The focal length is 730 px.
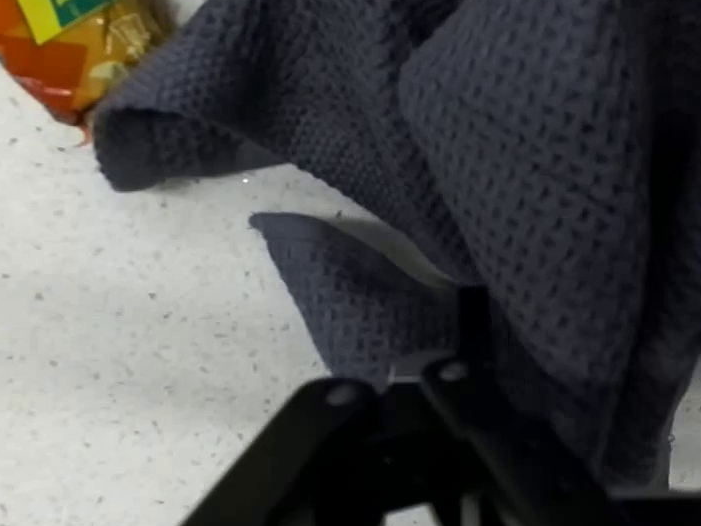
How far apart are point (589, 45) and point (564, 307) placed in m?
0.047

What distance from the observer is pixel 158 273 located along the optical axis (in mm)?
252

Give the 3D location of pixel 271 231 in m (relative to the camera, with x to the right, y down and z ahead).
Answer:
(-0.024, -0.010, 0.233)

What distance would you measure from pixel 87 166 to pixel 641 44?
0.586ft

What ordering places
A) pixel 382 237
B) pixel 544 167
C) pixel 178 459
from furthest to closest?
pixel 178 459
pixel 382 237
pixel 544 167

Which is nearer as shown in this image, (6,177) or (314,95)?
(314,95)

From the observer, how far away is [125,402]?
0.895 ft

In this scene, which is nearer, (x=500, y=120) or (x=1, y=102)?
(x=500, y=120)

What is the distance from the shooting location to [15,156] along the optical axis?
0.791 feet

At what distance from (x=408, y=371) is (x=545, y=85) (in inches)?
2.22

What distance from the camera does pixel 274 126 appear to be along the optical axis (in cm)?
20.3

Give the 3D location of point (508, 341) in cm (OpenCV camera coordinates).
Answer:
(3.2, 1.6, 14.6)

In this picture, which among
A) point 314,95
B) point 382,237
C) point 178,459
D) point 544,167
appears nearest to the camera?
point 544,167

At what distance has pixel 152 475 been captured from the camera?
0.936 ft

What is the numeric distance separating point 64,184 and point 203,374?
0.250 feet

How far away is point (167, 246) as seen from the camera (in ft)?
0.814

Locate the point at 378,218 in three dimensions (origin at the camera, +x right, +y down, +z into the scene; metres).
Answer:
(0.009, -0.013, 0.219)

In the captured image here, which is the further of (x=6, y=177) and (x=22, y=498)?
(x=22, y=498)

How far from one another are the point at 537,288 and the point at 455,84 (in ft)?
0.133

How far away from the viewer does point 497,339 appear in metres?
0.146

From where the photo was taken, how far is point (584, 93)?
0.115 meters

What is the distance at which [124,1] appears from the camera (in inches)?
7.74
